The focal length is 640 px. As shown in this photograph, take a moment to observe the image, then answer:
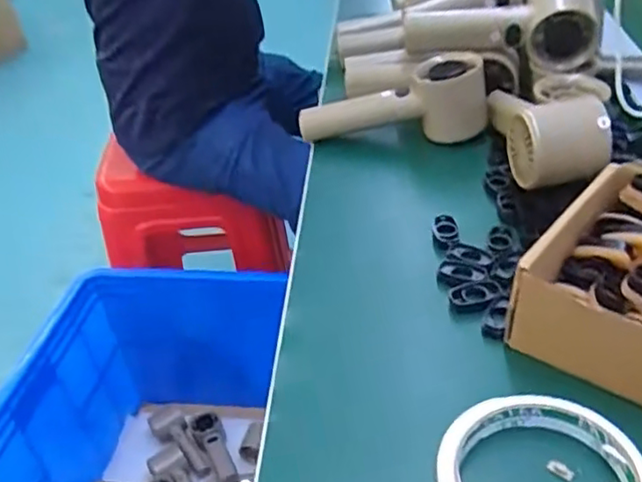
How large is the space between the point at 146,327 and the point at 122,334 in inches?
1.88

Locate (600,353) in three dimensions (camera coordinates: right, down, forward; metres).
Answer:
(0.142, 0.057, 0.310)

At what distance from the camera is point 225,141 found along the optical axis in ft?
3.06

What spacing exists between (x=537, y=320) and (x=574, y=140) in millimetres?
155

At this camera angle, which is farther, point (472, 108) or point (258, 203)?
point (258, 203)

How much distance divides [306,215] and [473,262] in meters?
0.14

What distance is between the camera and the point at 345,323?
395mm

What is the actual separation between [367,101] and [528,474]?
35.8cm

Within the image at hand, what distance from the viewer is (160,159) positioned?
3.194 feet

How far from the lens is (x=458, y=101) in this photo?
20.89 inches

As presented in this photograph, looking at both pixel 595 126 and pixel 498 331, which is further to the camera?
pixel 595 126

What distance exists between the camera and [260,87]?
105.3cm

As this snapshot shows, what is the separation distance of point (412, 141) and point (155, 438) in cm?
75.4

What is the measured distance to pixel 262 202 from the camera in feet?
3.46

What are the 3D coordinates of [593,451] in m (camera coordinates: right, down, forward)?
(0.130, 0.100, 0.287)

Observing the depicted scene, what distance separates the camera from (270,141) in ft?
3.10

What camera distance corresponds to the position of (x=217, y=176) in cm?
99.6

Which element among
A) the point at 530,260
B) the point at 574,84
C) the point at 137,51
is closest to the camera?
the point at 530,260

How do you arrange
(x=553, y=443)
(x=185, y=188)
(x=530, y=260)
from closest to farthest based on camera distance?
(x=553, y=443) → (x=530, y=260) → (x=185, y=188)

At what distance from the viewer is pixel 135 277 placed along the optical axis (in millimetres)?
1012

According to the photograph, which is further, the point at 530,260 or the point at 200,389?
the point at 200,389

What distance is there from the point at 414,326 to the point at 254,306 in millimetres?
670

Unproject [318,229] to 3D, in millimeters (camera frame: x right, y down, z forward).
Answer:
(-1, -7, 474)
